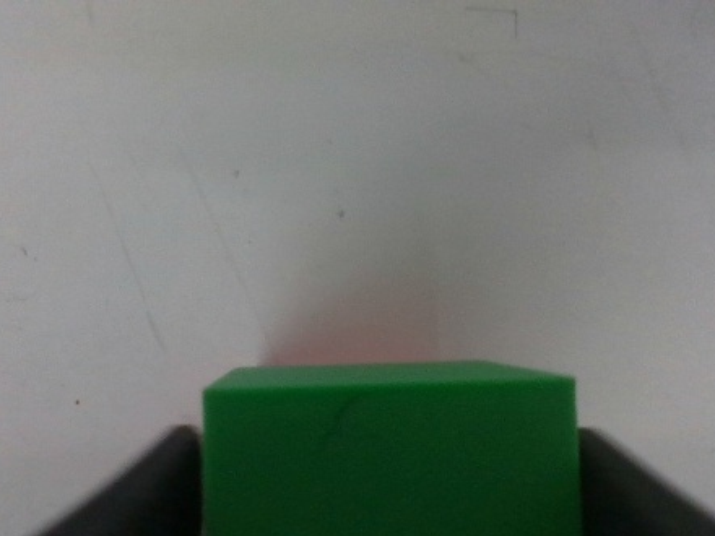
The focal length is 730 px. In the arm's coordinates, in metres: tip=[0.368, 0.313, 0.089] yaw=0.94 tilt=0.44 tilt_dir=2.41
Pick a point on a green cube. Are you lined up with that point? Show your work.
Green cube: pixel (389, 473)
Spot straight below the gripper: (377, 486)
Error right in the picture ≈ -0.001 m
Error up in the picture ≈ 0.004 m
Picture right, in the arm's axes = (cos(yaw), sin(yaw)) = (cos(0.94), sin(0.94)) = (0.590, 0.808)
Picture up, in the arm's axes = (-sin(yaw), cos(yaw)) = (-0.808, 0.590)
Move = error right × picture right + error up × picture up = -0.001 × (0.590, 0.808) + 0.004 × (-0.808, 0.590) = (-0.004, 0.002) m
Goal = tip + move = (0.368, 0.313) + (-0.004, 0.002) = (0.364, 0.315) m
Distance to move = √((-0.004)² + 0.002²) = 0.004 m
Lined up (within 0.02 m)? 0.004 < 0.02, so yes
